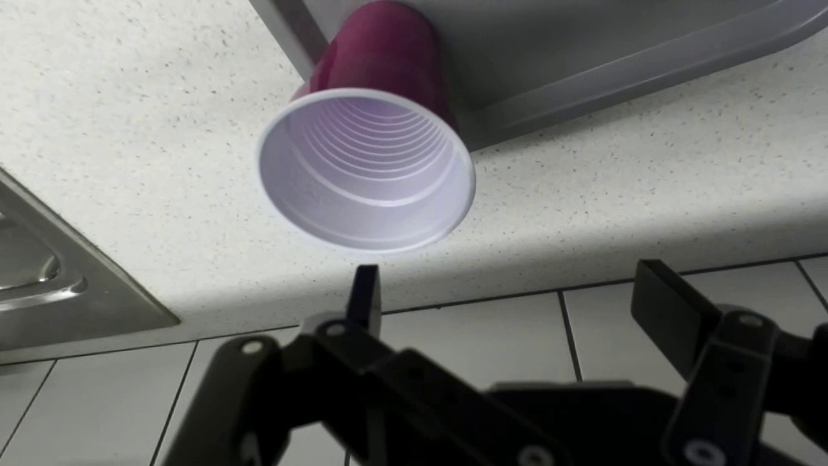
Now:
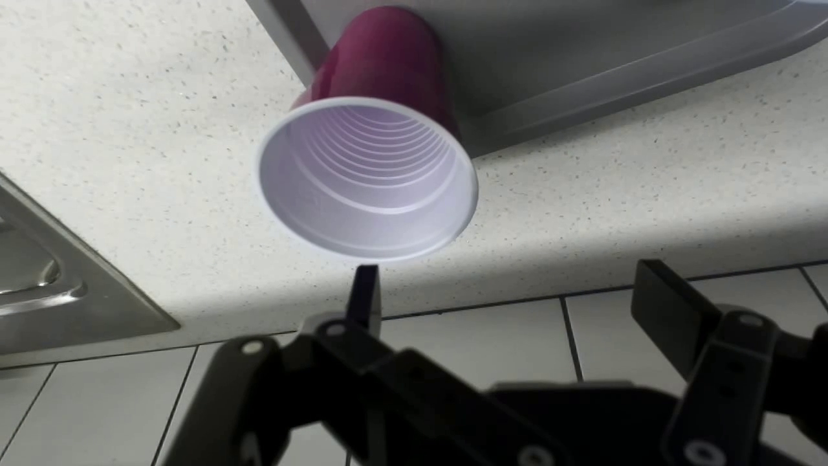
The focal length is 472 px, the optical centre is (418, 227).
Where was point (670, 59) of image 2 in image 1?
[666, 53]
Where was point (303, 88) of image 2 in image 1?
[301, 82]
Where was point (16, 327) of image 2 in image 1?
[16, 323]
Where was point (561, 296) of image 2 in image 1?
[559, 290]
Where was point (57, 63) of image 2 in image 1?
[57, 57]
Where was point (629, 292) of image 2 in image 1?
[628, 289]
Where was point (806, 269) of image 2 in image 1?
[801, 262]
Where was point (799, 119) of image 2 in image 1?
[794, 112]
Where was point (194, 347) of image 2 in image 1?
[194, 342]
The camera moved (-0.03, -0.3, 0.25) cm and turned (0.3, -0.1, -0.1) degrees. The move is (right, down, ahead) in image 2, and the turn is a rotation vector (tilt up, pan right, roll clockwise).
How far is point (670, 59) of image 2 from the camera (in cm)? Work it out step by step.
Match in image 1: (666, 53)
Lens distortion: small
Corrected for the turn = (666, 53) rotated by (-0.3, 0.1, 0.1) degrees = (667, 56)
Parallax in x = 667 - 670 = -3 px, too small to triangulate
Depth by eye ≈ 27.3 cm
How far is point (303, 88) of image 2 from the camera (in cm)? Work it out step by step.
Match in image 1: (301, 82)
Lens distortion: small
Corrected for the turn = (301, 82) rotated by (-0.3, 0.1, 0.1) degrees = (302, 85)
Parallax in y = 85 - 88 = -3 px, too small to triangulate
Depth by eye ≈ 29.9 cm
